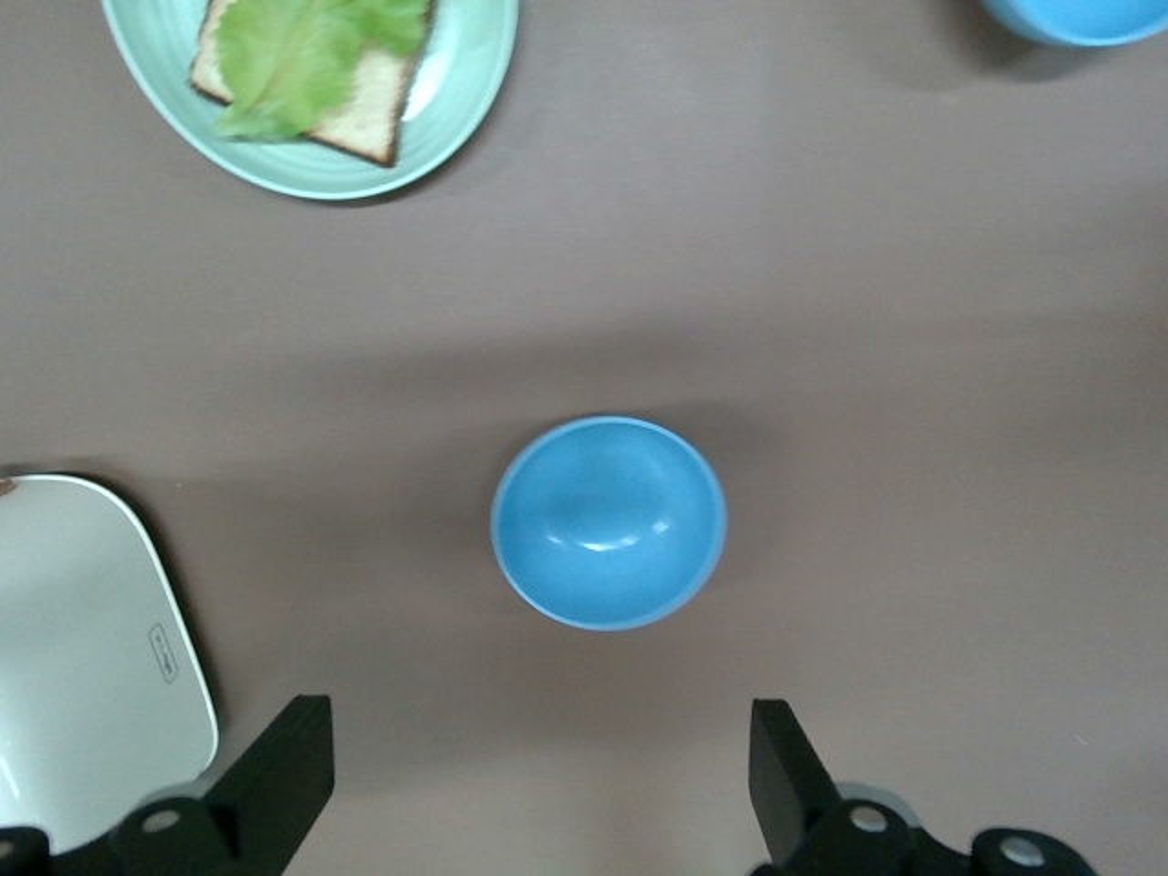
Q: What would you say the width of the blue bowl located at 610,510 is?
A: 5.3 inches.
